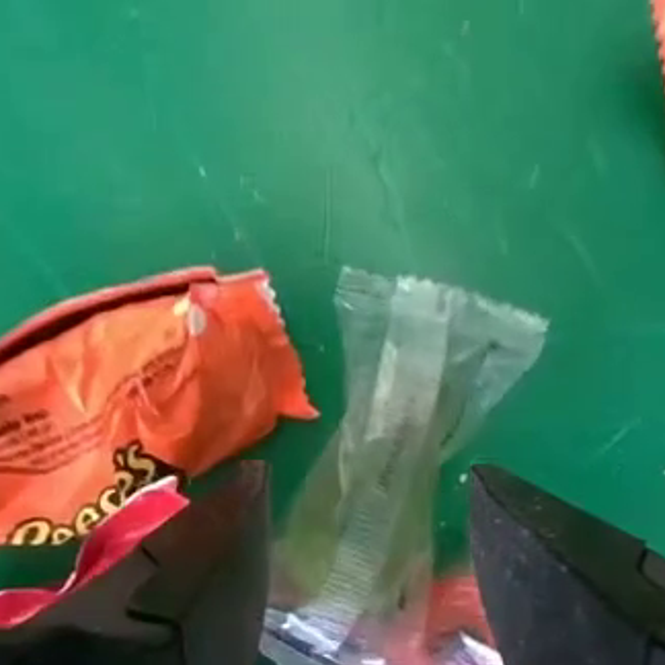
(1) how far should the hand go to the side and up or down to be in front of the orange-wrapped candy seen at (x=144, y=380)
(Unit: centimeters) Use a full sentence.
Solution: Along its own axes, the gripper should go toward the orange-wrapped candy seen at (x=144, y=380) by 3.7cm to the left and 1.8cm up.
